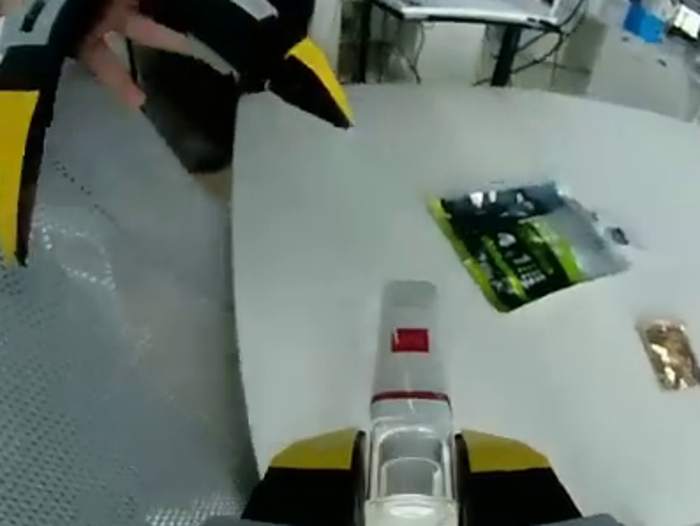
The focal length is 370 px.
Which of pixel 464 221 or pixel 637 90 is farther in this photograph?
pixel 637 90

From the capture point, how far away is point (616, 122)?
0.49 meters

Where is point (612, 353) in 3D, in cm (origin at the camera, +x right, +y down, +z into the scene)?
(18.5, 6.6, 21.3)

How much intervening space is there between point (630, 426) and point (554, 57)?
3.84 meters

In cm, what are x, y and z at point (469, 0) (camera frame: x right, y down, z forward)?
(14.6, -36.2, 40.1)

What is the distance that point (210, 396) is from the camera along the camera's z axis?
0.20m

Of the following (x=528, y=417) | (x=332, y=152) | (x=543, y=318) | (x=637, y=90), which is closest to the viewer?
(x=528, y=417)

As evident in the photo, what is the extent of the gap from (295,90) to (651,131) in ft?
2.26

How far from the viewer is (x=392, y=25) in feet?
5.09

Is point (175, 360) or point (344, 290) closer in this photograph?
point (175, 360)

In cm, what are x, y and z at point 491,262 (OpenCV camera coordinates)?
(10.5, -0.1, 26.5)

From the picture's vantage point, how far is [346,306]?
9.45 inches

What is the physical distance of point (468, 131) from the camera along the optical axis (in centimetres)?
39.7

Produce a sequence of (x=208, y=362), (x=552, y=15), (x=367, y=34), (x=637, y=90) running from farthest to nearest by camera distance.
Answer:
(x=637, y=90)
(x=367, y=34)
(x=552, y=15)
(x=208, y=362)

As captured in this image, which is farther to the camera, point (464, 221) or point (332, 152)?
point (332, 152)

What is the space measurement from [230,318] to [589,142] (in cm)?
48.8

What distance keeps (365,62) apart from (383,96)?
4.542 feet

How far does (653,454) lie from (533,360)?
0.11 m

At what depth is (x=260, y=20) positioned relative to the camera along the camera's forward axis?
15.0 cm

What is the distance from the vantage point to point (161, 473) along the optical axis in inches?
6.35

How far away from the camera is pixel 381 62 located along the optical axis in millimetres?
1727

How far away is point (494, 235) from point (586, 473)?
0.631 ft

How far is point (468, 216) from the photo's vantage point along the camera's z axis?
11.63 inches
